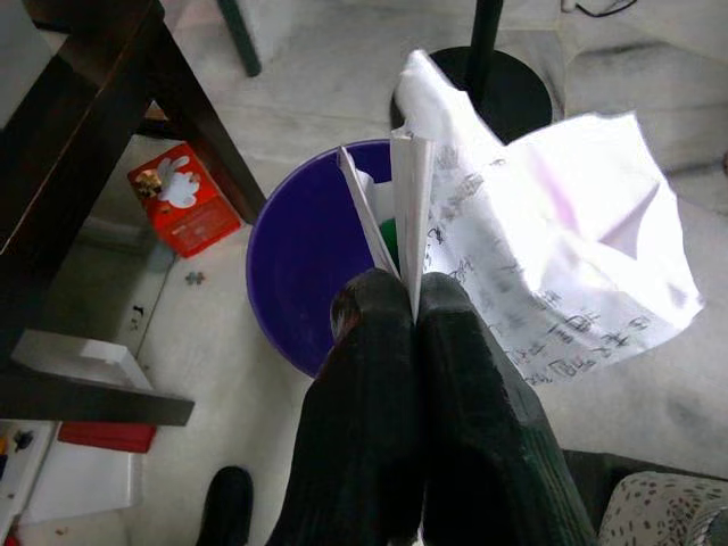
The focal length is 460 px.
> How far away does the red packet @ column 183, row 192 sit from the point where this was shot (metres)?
0.722
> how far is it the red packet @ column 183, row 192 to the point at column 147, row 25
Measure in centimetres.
32.9
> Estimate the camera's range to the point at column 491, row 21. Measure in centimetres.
66.8
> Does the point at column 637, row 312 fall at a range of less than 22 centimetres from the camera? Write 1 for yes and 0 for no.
1
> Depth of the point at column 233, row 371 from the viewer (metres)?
0.745
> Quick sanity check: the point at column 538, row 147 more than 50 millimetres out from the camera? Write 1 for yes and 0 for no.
1
